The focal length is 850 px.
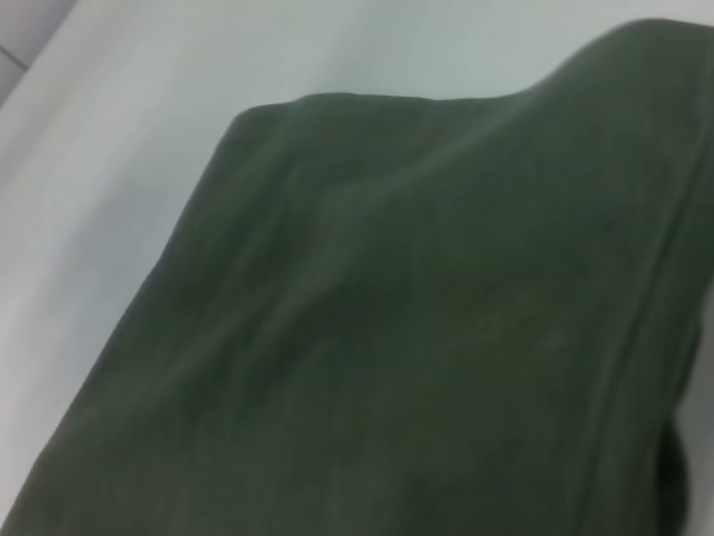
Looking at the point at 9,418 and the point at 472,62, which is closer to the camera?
the point at 472,62

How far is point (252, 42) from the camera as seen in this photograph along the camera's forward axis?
51.8 centimetres

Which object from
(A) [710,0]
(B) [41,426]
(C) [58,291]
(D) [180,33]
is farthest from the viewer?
(D) [180,33]

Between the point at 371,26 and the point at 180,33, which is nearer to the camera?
the point at 371,26

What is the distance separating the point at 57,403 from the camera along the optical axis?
427 millimetres

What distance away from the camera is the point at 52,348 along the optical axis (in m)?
0.464

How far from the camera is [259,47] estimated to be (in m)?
0.507

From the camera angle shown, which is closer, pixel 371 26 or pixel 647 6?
pixel 647 6

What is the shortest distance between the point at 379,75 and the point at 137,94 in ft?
0.869

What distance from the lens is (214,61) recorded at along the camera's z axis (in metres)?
0.542

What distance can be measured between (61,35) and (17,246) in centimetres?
32.7

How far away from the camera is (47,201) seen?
23.69 inches

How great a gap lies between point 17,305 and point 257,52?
214 millimetres

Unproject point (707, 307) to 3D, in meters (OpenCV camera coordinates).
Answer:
(0.093, 0.010, 0.229)

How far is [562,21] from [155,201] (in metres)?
0.252

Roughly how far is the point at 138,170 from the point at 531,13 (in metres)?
0.274

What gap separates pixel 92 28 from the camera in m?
0.776

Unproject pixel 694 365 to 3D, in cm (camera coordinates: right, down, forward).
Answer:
(8.7, 2.5, 22.2)

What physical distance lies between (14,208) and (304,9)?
286mm

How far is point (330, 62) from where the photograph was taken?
0.439 meters

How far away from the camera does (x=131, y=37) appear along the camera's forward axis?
68.5 centimetres

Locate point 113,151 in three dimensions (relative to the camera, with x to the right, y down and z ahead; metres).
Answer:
(-0.162, -0.078, 0.571)

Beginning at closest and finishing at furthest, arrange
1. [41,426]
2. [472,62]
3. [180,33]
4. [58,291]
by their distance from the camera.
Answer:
[472,62] → [41,426] → [58,291] → [180,33]
